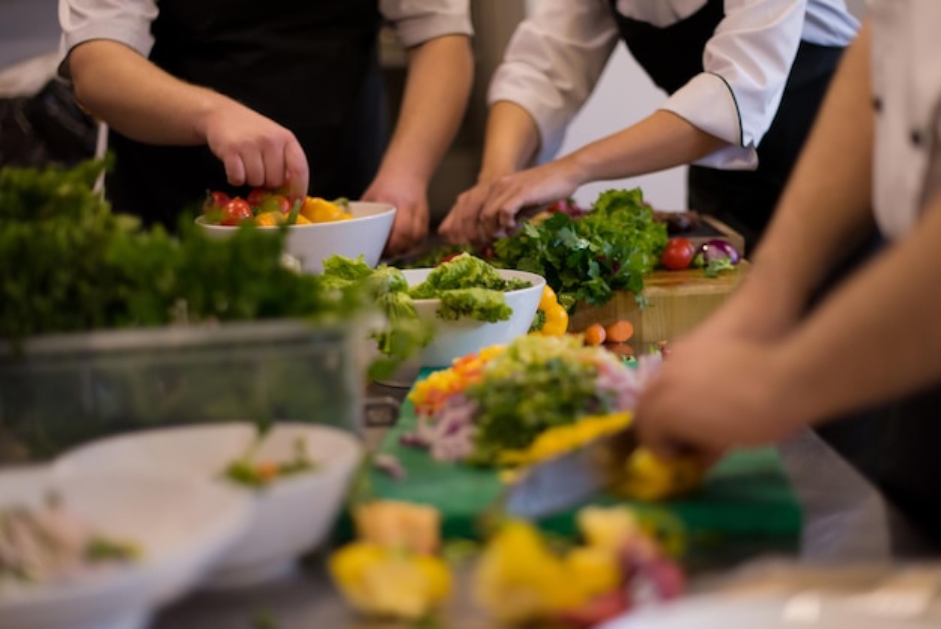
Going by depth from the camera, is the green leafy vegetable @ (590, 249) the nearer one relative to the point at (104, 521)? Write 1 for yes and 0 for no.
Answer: 0
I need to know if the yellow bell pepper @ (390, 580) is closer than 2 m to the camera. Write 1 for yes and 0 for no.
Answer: 1
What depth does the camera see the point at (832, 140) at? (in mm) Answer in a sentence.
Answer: The point at (832, 140) appears at a camera distance of 1745 mm.
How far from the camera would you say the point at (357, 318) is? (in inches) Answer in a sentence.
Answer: The distance between the lens and the point at (357, 318) is 60.6 in.
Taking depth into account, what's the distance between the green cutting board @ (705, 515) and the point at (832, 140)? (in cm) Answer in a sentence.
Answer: Between the green cutting board @ (705, 515) and the point at (832, 140), the distance is 37.2 cm.
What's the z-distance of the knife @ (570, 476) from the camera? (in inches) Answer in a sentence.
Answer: Measured from the camera, the knife @ (570, 476) is 63.2 in away.
